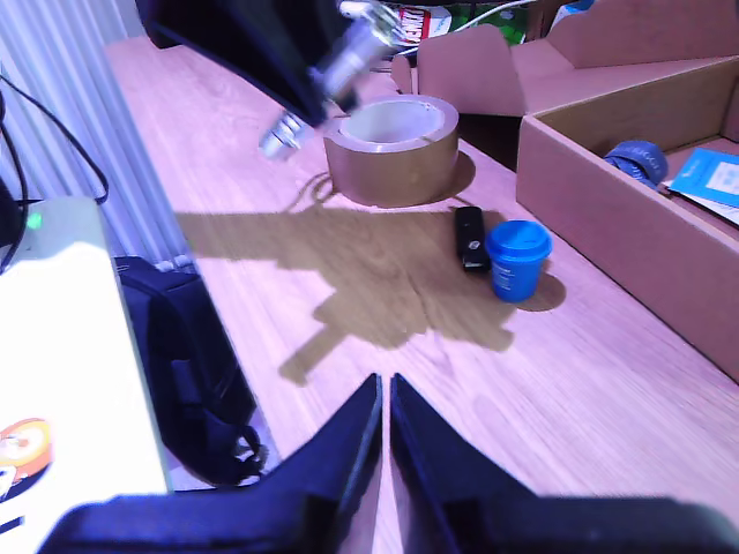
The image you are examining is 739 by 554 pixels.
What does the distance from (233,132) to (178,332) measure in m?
0.548

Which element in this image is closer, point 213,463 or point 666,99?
point 666,99

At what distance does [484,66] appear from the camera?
39.5 centimetres

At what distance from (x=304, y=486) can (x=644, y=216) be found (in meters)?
0.264

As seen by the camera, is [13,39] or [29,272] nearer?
[29,272]

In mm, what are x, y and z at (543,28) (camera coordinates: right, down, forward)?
(204, -306, 648)

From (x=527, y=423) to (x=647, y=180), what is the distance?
0.676ft

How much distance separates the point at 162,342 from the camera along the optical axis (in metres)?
1.000

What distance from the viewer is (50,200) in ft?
1.581

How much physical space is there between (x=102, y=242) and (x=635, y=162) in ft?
1.333

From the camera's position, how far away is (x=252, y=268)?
1.228 ft

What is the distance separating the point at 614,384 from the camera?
0.888ft

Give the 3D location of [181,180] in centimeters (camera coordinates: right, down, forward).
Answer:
(-17.9, -8.9, 48.4)

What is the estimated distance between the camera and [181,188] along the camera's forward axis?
1.550 feet

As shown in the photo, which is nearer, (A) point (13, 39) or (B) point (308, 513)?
(B) point (308, 513)

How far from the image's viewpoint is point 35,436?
0.280 meters

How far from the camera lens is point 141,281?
990 mm

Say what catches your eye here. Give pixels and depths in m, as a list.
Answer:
- roll [393,147]: 0.388 m
